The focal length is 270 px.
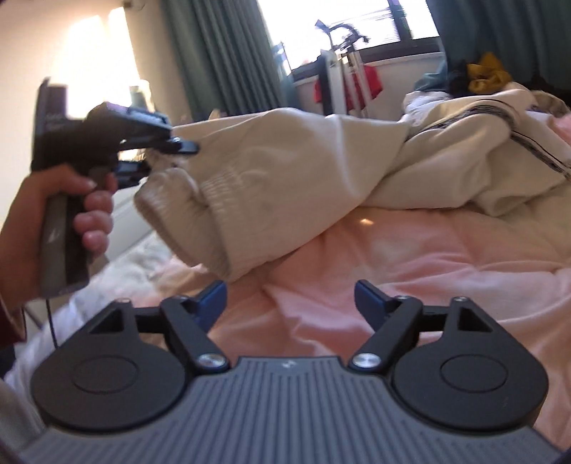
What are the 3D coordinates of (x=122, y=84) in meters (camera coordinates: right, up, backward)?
(-1.175, 0.966, -1.399)

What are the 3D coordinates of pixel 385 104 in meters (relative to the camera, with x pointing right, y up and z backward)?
(0.568, 0.714, -1.419)

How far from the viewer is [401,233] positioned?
266 mm

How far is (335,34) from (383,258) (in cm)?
129.3

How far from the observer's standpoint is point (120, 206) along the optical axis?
1015 mm

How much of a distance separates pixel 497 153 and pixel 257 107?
67.42 inches

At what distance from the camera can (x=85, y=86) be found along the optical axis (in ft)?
3.814

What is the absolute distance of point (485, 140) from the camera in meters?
0.265

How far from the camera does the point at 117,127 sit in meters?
0.183

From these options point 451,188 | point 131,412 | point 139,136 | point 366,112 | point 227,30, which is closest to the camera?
point 131,412

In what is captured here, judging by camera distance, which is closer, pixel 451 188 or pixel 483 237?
pixel 483 237

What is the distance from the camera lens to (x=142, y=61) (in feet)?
5.106

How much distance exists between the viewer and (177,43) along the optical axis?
5.606 feet

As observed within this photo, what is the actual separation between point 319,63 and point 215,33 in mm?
1284

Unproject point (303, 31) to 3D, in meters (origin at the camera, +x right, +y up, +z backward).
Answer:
(0.088, 1.347, -1.517)

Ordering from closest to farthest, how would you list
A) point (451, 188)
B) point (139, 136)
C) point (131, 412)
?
point (131, 412) → point (139, 136) → point (451, 188)

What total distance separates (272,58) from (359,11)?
0.686 metres

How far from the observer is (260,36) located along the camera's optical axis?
1432mm

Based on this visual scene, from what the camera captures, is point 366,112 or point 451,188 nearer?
point 451,188

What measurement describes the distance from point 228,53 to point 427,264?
6.458ft

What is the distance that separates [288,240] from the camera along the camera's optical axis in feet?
0.876

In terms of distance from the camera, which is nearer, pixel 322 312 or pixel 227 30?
pixel 322 312

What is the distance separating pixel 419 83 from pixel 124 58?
6.391ft
